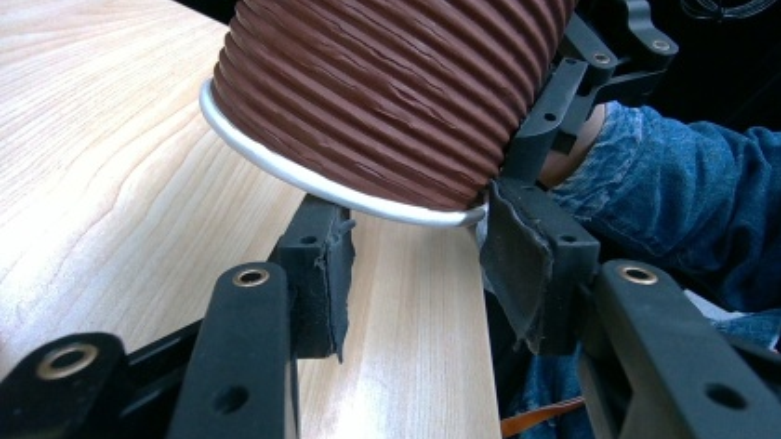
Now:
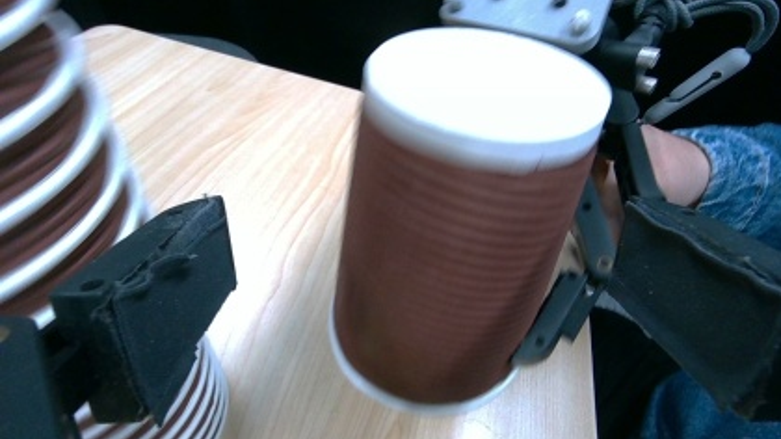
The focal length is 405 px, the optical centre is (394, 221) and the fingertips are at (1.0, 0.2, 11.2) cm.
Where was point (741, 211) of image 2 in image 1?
[621, 161]
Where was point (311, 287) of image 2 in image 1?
[161, 216]
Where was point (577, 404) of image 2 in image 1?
[475, 359]
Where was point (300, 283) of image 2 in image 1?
[145, 209]
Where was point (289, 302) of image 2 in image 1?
[126, 228]
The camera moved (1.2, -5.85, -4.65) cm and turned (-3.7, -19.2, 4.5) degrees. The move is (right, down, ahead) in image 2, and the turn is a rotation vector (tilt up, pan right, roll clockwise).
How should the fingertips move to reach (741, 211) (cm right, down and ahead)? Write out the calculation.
In image 1: (621, 161)
Lens distortion: small
Without the rotation = (621, 161) rotated by (3.7, 19.2, -4.5) degrees = (848, 80)
Parallax in y = 80 - 211 = -131 px
Pixels from centre = 80 - 221 = -141 px
Depth = (focal length · move down - pixels from centre · move ahead) / parallax = (405 · (-5.85) - (-141) · (-4.65)) / (-131) = (-2369.25 - 655.65) / (-131) = -3024.9 / (-131) = 23.1 cm
Right of the camera ≈ 20.0 cm
Down from the camera ≈ -0.6 cm
Offset = (right, down, depth) - fingertips = (20.0, -0.6, 23.1) - (1.0, 0.2, 11.2) = (19.0, -0.8, 11.9) cm
Between the fingers? no
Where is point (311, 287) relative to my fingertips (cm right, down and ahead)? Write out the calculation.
In image 1: (161, 216)
Lens distortion: small
Without the rotation = (161, 216) rotated by (3.7, 19.2, -4.5) degrees = (316, 203)
Parallax in y = 203 - 287 = -84 px
Pixels from centre = 203 - 221 = -18 px
Depth = (focal length · move down - pixels from centre · move ahead) / parallax = (405 · (-5.85) - (-18) · (-4.65)) / (-84) = (-2369.25 - 83.7) / (-84) = -2452.95 / (-84) = 29.2 cm
Right of the camera = (x - centre x) · depth / focal length = (311 - 394) · 29.2 / 405 = -6.0 cm
Down from the camera = (y - centre y) · depth / focal length = (287 - 221) · 29.2 / 405 = 4.8 cm
Offset = (right, down, depth) - fingertips = (-6.0, 4.8, 29.2) - (1.0, 0.2, 11.2) = (-7.0, 4.6, 18.0) cm
Between the fingers? no
